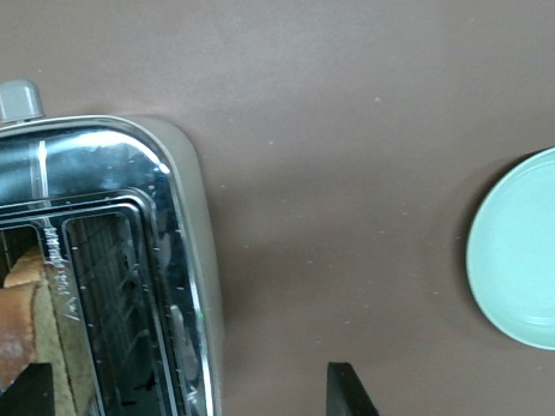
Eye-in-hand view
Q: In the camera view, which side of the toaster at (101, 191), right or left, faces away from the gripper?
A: left
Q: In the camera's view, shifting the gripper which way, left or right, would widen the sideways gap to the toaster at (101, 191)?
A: right
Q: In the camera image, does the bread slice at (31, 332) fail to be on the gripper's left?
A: no
